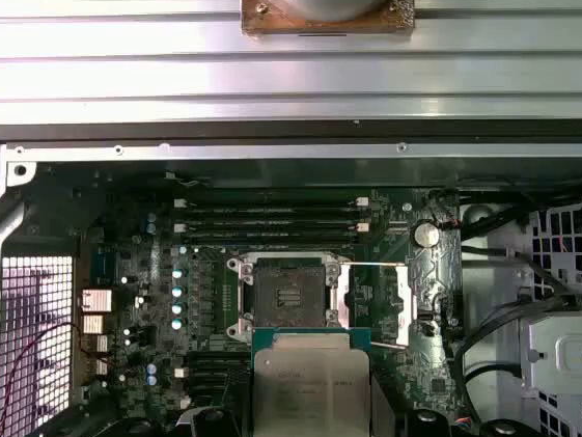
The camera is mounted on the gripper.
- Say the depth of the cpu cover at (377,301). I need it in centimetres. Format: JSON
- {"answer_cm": 34.0}
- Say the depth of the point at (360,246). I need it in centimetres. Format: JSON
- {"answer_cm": 34.3}
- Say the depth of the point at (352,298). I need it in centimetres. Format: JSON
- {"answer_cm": 34.0}
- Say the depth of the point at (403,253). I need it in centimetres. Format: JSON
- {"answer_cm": 34.3}
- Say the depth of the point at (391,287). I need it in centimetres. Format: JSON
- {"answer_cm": 34.1}
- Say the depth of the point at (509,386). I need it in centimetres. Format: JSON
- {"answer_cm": 34.6}
